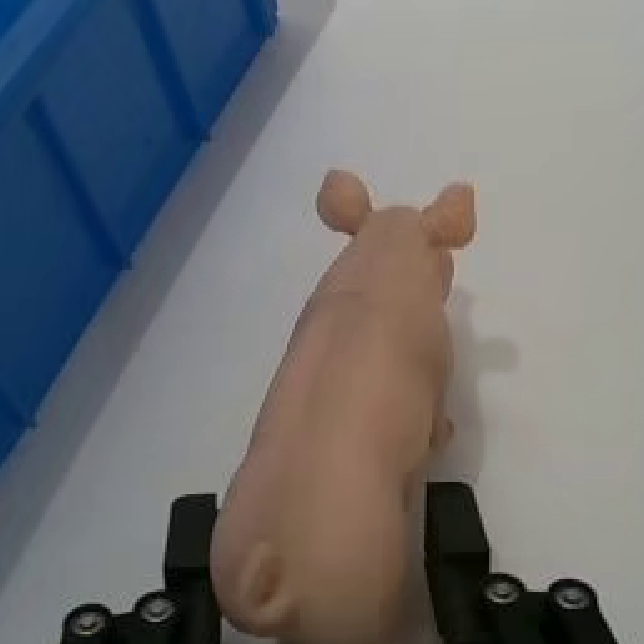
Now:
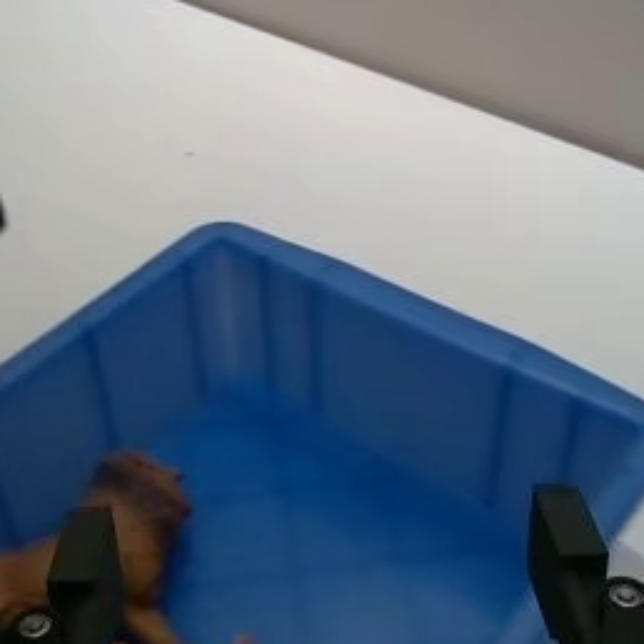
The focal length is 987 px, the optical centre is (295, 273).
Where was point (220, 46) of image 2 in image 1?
out of view
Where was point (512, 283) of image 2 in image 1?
out of view
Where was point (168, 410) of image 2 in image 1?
out of view
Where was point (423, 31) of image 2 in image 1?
out of view
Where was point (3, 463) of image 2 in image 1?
out of view
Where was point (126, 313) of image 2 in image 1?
out of view
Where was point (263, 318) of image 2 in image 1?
out of view
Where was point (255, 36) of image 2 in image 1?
out of view
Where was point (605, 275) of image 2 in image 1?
out of view
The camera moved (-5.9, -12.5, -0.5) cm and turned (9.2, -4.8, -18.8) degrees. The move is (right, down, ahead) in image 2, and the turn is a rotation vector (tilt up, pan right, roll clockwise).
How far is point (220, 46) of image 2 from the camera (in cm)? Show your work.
Match in image 1: out of view, so can't triangulate
Depth ≈ 62.3 cm
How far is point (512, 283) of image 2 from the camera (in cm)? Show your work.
Match in image 1: out of view, so can't triangulate
Depth ≈ 44.0 cm
